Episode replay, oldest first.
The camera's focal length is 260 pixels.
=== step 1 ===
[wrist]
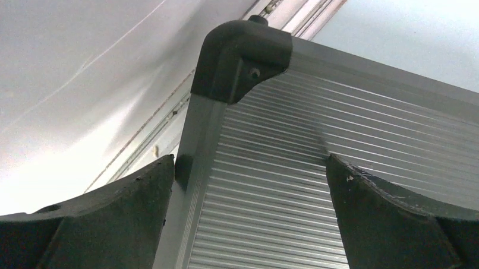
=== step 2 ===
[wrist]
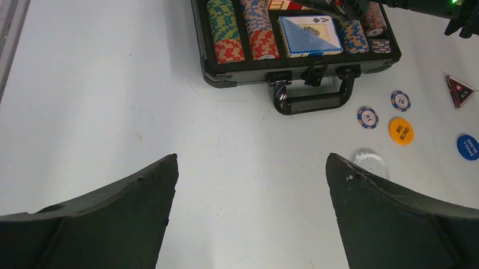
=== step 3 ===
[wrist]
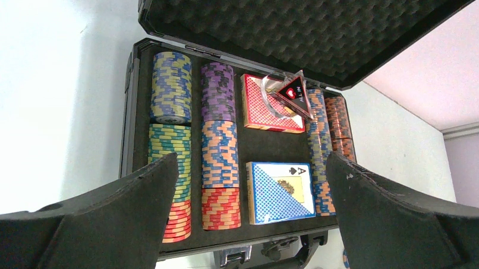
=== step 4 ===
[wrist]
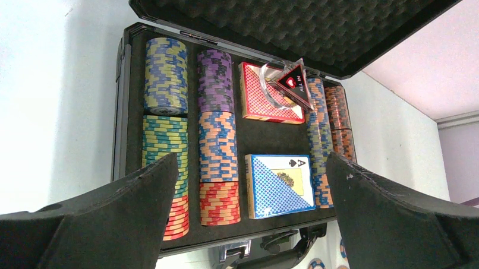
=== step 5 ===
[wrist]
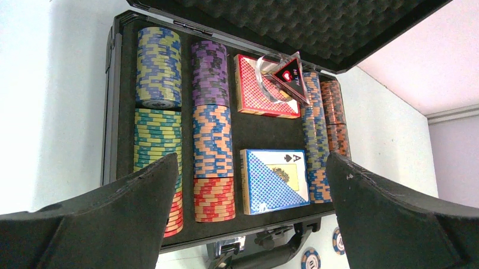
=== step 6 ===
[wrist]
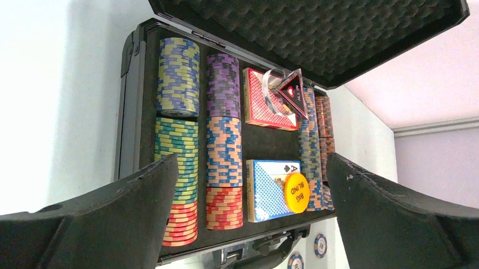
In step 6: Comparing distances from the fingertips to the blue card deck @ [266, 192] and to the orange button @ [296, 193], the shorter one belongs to the blue card deck.
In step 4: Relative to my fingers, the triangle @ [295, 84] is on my right.
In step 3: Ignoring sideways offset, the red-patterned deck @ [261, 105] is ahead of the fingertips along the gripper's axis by 137 mm.
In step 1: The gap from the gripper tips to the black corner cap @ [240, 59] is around 57 mm.
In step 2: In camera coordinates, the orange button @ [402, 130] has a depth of 453 mm.
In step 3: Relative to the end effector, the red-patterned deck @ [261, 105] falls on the right.
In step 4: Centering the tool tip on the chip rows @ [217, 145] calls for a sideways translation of 33 mm to the left.
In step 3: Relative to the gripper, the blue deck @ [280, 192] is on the right.
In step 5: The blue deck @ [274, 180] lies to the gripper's right.
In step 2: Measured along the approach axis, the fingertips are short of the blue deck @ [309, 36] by 270 mm.
